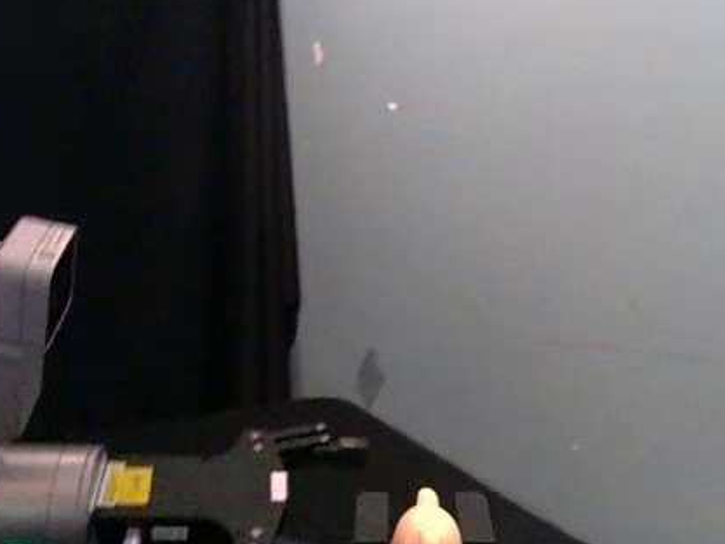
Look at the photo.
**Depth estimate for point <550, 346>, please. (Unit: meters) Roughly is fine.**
0.58 m

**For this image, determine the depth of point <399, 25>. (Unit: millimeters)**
745 mm

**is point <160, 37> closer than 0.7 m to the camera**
no

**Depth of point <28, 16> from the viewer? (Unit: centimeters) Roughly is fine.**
89 cm

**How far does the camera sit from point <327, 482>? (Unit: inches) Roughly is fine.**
27 in

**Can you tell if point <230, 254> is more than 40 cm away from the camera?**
yes

